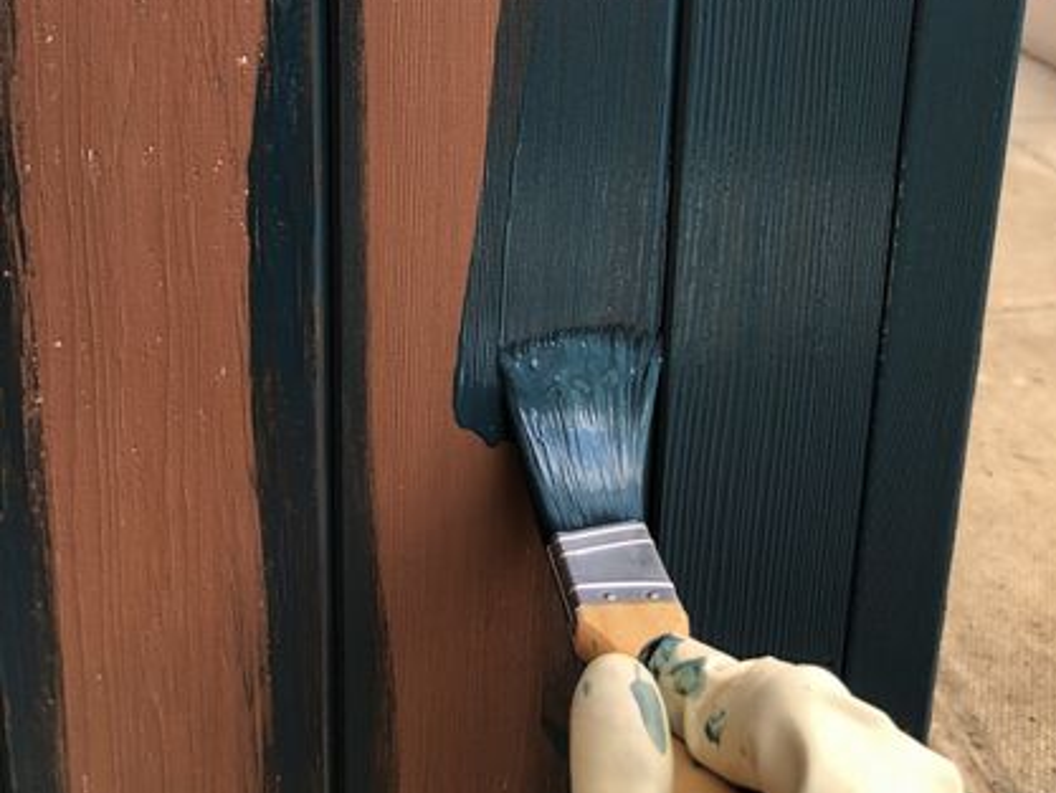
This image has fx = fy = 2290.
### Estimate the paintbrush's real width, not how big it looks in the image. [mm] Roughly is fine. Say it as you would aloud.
Forty-five millimetres.

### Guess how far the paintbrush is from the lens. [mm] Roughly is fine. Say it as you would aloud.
Eight hundred eighty-nine millimetres.

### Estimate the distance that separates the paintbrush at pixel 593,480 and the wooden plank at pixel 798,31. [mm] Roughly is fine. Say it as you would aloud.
One hundred ninety-one millimetres.

